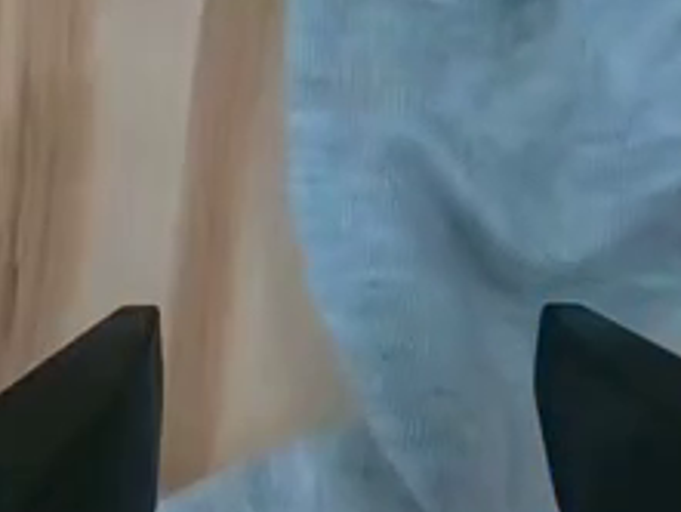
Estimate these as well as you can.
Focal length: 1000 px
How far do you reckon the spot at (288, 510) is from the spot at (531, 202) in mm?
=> 53
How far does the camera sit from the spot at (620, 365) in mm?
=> 90
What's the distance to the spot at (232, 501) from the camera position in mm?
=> 145
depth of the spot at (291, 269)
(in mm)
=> 157
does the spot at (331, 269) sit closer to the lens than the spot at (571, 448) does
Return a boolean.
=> False
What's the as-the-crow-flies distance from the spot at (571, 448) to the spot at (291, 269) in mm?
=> 68
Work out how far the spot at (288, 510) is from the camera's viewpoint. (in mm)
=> 141
